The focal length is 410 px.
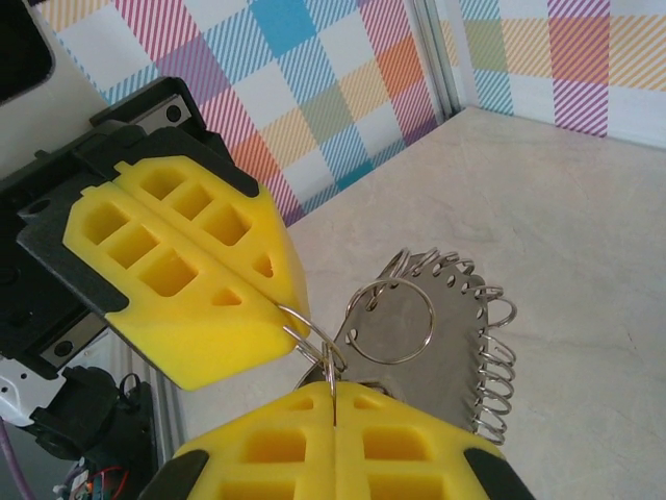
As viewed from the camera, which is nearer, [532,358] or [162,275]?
[162,275]

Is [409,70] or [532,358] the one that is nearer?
[532,358]

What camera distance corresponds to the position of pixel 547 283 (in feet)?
1.489

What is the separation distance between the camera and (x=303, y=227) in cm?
74.4

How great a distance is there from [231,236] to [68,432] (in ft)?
1.454

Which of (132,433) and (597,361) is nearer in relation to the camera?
(597,361)

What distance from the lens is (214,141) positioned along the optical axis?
0.528ft

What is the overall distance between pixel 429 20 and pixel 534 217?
0.446 metres

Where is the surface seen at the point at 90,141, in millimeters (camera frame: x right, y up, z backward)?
(-69, 32, -118)

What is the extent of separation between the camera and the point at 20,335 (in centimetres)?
12.5

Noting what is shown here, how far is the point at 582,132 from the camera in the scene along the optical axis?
0.615 m

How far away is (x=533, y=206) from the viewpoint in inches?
21.47

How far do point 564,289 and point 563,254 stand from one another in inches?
2.06

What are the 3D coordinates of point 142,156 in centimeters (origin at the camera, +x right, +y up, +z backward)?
(-5.2, 2.6, -11.3)

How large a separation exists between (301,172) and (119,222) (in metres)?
0.708

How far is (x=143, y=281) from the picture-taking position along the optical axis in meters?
0.092

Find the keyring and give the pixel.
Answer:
(458, 333)

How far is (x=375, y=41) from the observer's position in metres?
0.745

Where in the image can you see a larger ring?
(390, 323)
